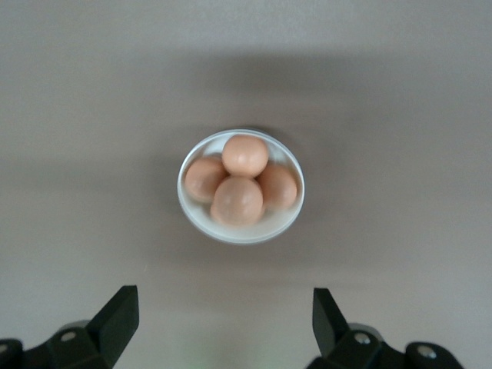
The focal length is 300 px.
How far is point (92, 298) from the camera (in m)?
0.424
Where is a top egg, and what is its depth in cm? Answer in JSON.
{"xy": [245, 155], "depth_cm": 25.9}
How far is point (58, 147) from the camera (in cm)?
31.9
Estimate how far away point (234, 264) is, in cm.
38.3
